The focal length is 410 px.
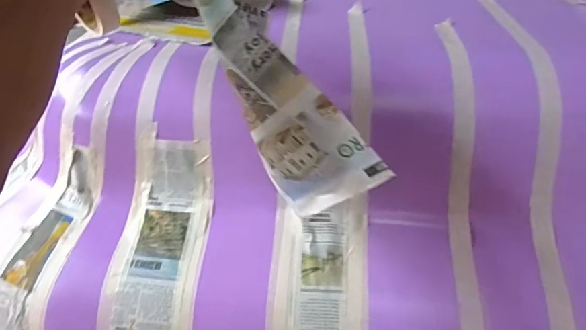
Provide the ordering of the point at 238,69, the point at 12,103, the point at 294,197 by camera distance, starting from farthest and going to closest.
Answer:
the point at 294,197 → the point at 238,69 → the point at 12,103

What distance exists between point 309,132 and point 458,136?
224 mm

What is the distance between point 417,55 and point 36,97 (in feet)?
1.664

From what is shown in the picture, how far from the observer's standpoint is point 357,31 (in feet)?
2.067

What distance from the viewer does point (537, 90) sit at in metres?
0.522

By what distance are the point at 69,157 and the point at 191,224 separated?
0.731 ft

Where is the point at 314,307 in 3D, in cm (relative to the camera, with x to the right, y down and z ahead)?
(2.5, 17.2, 51.4)

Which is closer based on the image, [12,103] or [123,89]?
[12,103]

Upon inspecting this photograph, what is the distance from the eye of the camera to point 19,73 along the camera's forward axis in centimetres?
27.7

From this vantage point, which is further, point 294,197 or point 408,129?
point 408,129

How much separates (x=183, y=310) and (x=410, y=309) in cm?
29.6

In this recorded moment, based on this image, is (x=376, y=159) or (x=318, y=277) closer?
(x=376, y=159)

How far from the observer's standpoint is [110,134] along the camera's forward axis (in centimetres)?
58.2

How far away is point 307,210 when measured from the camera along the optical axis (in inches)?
19.97

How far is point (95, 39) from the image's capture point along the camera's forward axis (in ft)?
2.155

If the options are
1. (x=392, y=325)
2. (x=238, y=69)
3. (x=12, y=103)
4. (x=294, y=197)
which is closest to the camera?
(x=12, y=103)

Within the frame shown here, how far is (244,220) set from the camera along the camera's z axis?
2.544 feet

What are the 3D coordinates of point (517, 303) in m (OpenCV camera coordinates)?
(0.261, 0.160, 0.508)

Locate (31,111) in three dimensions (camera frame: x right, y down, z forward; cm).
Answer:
(-19.0, -3.9, 28.7)

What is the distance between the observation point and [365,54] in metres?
0.576

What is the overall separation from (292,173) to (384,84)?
22.5cm

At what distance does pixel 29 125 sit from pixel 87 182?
339 mm

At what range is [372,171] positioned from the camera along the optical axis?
422 mm
